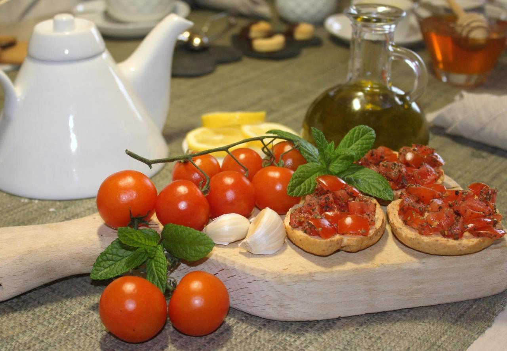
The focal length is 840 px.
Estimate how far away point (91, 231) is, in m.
0.64
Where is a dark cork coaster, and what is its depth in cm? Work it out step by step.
Position in the image: (275, 55)
Opposite edges: (235, 47), (321, 44)
Apparent size = √((321 - 235)² + (47 - 44)²) = 86 px
True size ≈ 11.3 cm
Depth = focal length · true size / apparent size = 840 · 11.3 / 86 = 110.4 cm
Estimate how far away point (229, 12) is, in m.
1.26
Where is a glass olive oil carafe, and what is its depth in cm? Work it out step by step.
Position in the image: (372, 86)
Opposite edges: (374, 145), (382, 5)
Apparent size = √((382 - 374)² + (145 - 5)²) = 140 px
True size ≈ 12.5 cm
Depth = focal length · true size / apparent size = 840 · 12.5 / 140 = 75.0 cm
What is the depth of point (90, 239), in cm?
63.7
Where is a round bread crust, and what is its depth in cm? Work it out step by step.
Position in the image: (434, 239)
Opposite edges: (389, 224), (486, 247)
Apparent size = √((486 - 389)² + (247 - 224)²) = 100 px
True size ≈ 7.2 cm
Depth = focal length · true size / apparent size = 840 · 7.2 / 100 = 60.5 cm
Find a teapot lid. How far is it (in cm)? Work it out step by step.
Position in the image: (65, 39)
Opposite edges: (30, 41), (101, 37)
Apparent size = √((101 - 30)² + (41 - 37)²) = 71 px
True size ≈ 5.9 cm
Depth = focal length · true size / apparent size = 840 · 5.9 / 71 = 69.8 cm
